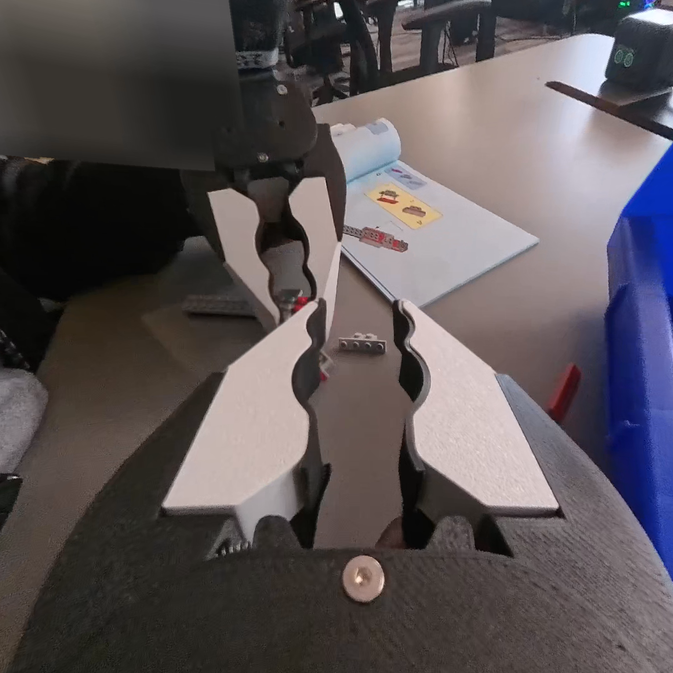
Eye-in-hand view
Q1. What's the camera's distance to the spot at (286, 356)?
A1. 10.2 cm or so.

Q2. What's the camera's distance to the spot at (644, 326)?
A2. 14.0 cm or so.

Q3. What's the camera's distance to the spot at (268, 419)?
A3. 8.2 cm or so.

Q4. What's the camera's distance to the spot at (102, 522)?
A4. 6.4 cm or so.

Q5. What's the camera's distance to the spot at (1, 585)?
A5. 18.8 cm or so.

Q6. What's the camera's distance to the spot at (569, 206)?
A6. 28.1 cm or so.

